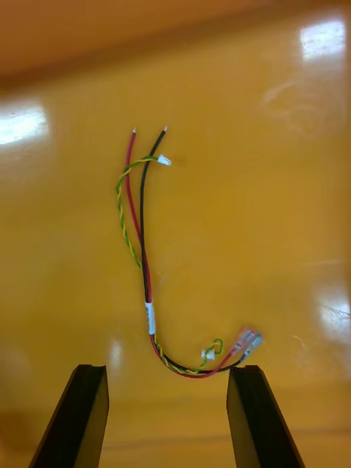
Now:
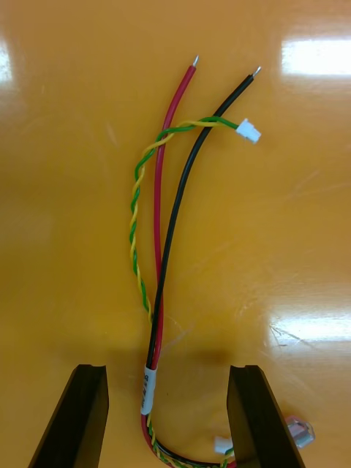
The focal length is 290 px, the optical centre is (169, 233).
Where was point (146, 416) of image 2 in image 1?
[153, 335]
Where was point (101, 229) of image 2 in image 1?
[105, 223]
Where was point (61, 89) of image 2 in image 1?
[74, 156]
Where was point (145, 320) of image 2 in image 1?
[139, 273]
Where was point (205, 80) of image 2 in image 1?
[141, 137]
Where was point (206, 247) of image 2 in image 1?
[164, 224]
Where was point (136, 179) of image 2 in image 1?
[117, 193]
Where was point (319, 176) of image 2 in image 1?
[216, 174]
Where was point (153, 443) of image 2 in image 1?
[162, 356]
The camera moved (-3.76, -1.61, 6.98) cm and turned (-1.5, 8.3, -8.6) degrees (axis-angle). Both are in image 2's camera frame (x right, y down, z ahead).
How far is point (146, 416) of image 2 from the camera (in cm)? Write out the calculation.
Match in image 1: (153, 335)
Lens distortion: small
Corrected for the turn = (153, 335) rotated by (1.5, -8.3, 8.6) degrees = (96, 322)
Shift in y = 322 − 416 = -94 px
Pixels from centre = 322 − 233 = 89 px
Depth = (focal length × move down − pixels from centre × move ahead) ÷ shift = (290 × (-1.61) − 89 × 6.98) ÷ (-94) = (-466.9 − 621.22) ÷ (-94) = -1088.12 ÷ (-94) = 11.6 cm
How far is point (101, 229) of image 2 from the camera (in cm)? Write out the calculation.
Match in image 1: (105, 223)
Lens distortion: small
Corrected for the turn = (105, 223) rotated by (1.5, -8.3, 8.6) degrees = (62, 202)
Shift in x = 62 − 101 = -39 px
Pixels from centre = 62 − 169 = -107 px
Depth = (focal length × move right − pixels from centre × move ahead) ÷ shift = (290 × (-3.76) − (-107) × 6.98) ÷ (-39) = (-1090.4 − (-746.86)) ÷ (-39) = -343.54 ÷ (-39) = 8.8 cm
